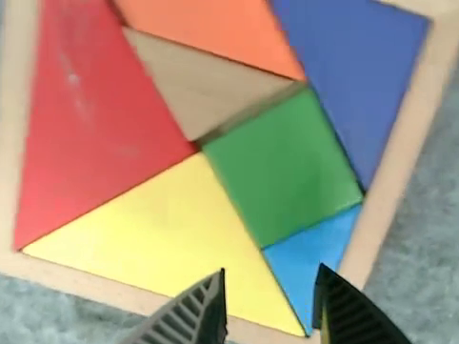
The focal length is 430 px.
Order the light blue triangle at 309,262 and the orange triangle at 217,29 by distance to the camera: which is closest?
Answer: the orange triangle
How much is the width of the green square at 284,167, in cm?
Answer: 3 centimeters
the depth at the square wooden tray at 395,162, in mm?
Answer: 120 millimeters
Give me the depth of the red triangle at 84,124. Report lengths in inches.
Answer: 5 inches
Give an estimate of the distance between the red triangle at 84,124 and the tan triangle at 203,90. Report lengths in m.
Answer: 0.04 meters
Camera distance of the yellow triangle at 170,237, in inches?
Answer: 5 inches
